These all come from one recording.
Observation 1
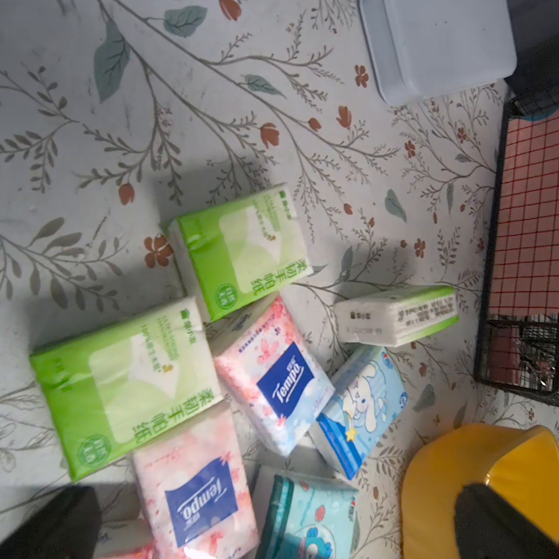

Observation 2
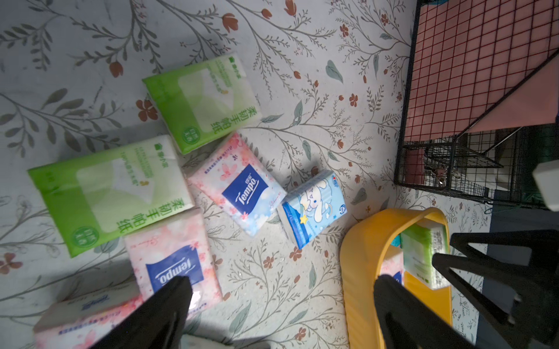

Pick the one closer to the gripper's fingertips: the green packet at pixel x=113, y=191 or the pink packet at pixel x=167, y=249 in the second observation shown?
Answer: the pink packet
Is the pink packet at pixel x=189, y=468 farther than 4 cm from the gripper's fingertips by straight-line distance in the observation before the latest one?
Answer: yes
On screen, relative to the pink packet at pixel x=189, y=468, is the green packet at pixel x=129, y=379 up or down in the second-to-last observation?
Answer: up
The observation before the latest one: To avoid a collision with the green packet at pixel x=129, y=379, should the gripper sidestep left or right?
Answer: right
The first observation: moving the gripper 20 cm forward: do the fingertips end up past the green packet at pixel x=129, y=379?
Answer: yes
